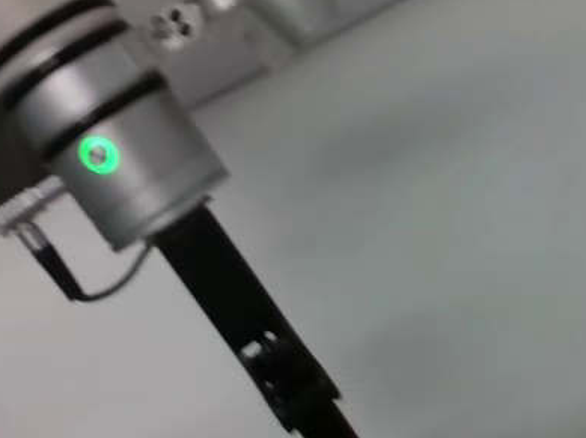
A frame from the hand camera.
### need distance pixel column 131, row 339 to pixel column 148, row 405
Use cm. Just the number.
4.3

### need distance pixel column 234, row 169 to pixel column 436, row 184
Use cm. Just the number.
12.9

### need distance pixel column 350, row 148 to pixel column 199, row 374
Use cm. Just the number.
16.6

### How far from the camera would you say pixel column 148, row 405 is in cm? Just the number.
51.9

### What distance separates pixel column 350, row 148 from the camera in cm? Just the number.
57.4

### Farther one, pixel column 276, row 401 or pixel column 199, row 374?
pixel column 199, row 374

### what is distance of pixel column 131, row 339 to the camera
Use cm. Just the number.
54.2

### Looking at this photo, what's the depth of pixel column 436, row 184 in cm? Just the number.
54.4

